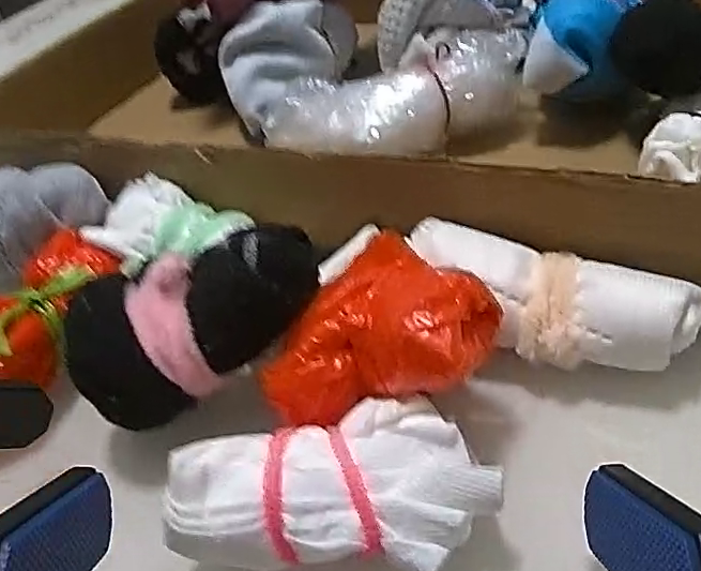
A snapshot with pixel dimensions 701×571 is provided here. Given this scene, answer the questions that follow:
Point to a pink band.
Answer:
(357, 493)

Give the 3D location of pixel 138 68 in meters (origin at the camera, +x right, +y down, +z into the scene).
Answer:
(-0.116, -0.119, 0.417)

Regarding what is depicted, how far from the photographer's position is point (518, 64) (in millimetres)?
289

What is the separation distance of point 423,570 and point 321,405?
0.147 ft

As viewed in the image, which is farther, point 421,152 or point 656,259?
point 421,152

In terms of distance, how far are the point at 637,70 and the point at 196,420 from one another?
19.3cm

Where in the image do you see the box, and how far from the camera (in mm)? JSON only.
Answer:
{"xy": [461, 194], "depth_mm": 212}

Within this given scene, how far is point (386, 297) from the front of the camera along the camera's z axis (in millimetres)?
179

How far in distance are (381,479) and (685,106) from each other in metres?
0.184

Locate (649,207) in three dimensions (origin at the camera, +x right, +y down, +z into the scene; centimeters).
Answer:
(7.4, -1.9, 18.7)

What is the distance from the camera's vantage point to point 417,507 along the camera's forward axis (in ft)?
0.504

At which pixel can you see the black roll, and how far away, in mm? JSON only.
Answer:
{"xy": [194, 322], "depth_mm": 191}

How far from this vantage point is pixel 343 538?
156mm

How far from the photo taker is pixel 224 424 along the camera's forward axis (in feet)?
0.694

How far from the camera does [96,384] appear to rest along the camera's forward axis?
7.65 inches

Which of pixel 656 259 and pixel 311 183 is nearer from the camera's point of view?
pixel 656 259

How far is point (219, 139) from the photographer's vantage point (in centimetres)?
34.4

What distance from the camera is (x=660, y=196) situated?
0.185 metres

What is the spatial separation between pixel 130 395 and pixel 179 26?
8.95 inches
